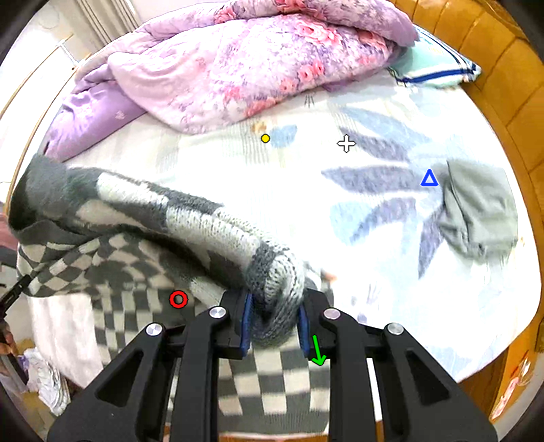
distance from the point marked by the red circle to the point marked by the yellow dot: 36 centimeters
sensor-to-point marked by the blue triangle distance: 35 centimeters
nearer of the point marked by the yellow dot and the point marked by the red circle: the point marked by the red circle
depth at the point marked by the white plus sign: 40 centimeters
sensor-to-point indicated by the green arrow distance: 27 centimeters
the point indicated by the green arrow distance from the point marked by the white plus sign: 42 centimeters
